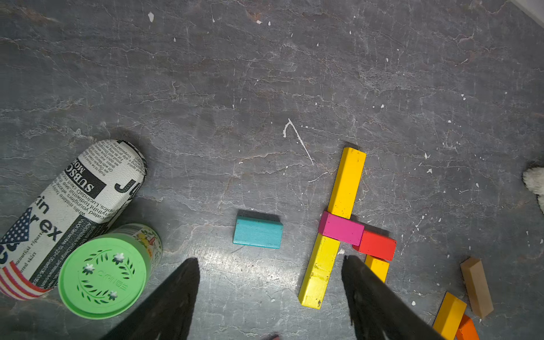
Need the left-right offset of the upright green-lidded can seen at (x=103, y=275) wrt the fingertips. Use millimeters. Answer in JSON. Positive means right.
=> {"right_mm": -151}
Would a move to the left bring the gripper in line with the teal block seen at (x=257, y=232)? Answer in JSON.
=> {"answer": true}
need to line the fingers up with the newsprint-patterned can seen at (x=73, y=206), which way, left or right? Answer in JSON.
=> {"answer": "left"}
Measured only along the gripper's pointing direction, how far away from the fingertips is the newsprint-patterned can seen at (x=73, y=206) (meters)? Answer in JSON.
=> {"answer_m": 0.077}
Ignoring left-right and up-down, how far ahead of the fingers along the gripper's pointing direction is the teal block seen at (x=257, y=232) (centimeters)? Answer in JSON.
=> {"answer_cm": 11.2}
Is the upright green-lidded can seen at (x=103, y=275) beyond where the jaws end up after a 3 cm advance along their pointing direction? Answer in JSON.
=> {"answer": true}
